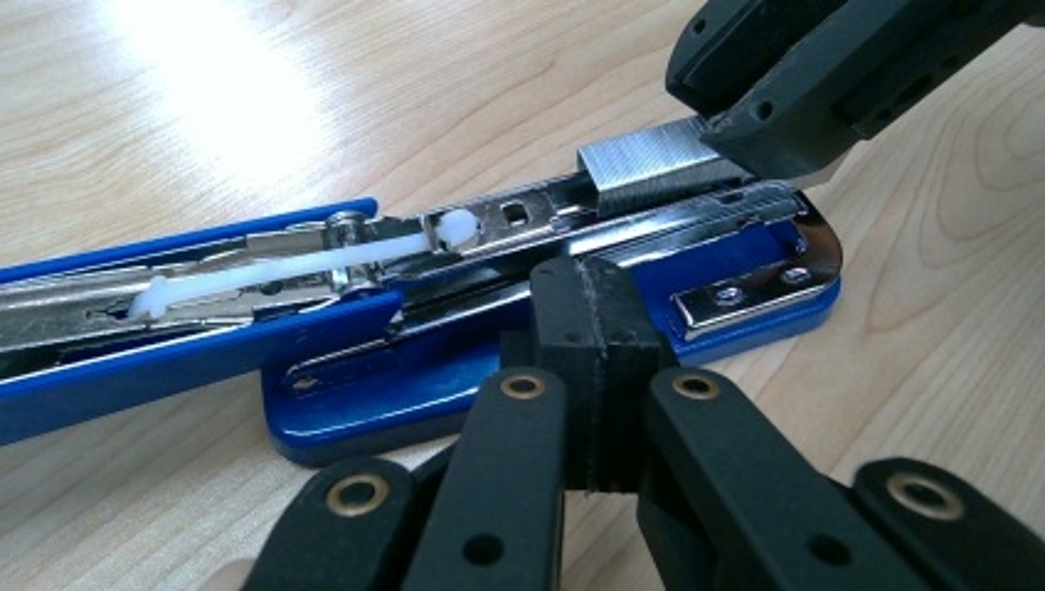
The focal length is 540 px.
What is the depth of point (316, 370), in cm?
9.9
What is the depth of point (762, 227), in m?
0.123
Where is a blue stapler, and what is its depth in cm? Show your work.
Pixel: (368, 336)
Opposite edges: (392, 219), (439, 433)
Span in the image = sqrt((439 - 392)^2 + (433 - 219)^2) = 219 px
Physical span: about 4.3 cm
Depth = focal length * physical span / span in the image = 540 * 4.3 / 219 = 10.6 cm
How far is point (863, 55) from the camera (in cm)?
7.9
